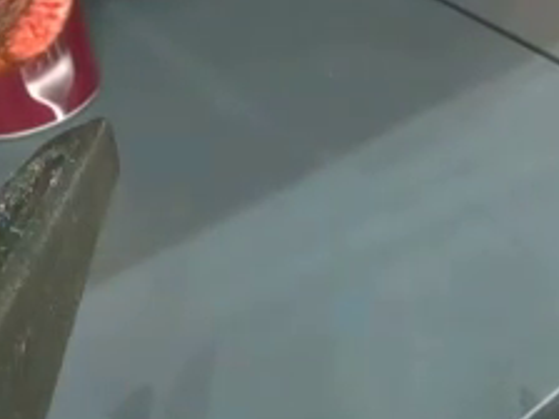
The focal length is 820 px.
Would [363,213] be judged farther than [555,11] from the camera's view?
No

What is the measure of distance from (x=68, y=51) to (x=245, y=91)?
67mm

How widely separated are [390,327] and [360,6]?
181 mm

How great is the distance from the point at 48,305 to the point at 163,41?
0.865ft

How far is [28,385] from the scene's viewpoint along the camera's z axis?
0.315 ft

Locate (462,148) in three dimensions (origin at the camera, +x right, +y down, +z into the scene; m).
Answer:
(0.067, -0.022, 0.295)

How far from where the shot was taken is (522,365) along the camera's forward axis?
22.6 centimetres

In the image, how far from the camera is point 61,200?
0.348 feet

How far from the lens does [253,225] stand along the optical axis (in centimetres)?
27.1

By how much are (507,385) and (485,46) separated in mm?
171

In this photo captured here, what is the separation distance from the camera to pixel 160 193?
285 millimetres

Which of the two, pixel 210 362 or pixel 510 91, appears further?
pixel 510 91

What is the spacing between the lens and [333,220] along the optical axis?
0.27 meters

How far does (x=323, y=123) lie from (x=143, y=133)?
0.07 m

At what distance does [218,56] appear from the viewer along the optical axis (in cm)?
34.3

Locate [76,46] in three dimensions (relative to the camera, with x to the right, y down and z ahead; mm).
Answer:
(-75, -61, 313)

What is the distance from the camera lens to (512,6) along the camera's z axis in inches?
14.37

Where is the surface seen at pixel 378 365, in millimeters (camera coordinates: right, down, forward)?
(28, 44, 229)

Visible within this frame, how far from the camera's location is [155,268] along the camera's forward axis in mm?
260

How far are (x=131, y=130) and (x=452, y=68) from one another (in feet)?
0.43

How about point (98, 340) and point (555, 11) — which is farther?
point (555, 11)
